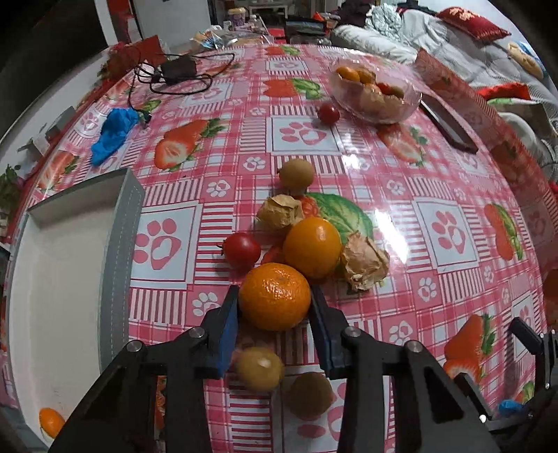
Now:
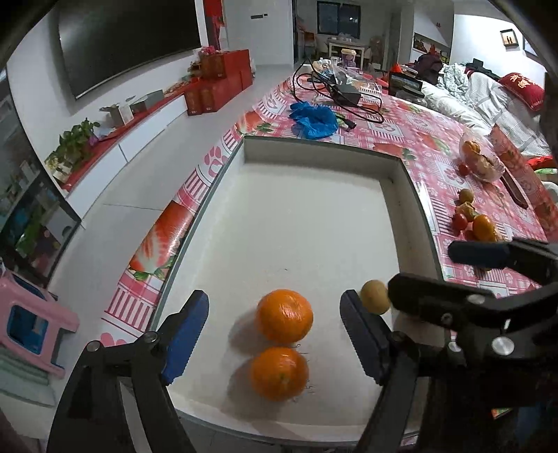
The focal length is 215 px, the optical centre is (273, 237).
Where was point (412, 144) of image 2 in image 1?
[234, 105]
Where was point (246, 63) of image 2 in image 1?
[156, 49]
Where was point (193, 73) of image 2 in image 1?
[103, 76]
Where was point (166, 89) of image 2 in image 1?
[78, 102]
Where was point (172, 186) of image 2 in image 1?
hidden
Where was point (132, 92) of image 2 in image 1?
[45, 119]
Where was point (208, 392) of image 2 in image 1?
out of view
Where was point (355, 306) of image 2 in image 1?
on the gripper
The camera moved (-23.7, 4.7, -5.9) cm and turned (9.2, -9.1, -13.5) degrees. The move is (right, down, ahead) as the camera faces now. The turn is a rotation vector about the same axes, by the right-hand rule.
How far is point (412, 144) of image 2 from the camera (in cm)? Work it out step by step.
In image 1: (234, 105)
Lens distortion: too large to triangulate
Depth by eye ≈ 31.7 cm
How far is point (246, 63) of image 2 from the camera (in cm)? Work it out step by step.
In image 1: (156, 49)
Lens distortion: too large to triangulate
Depth by eye ≈ 206.8 cm
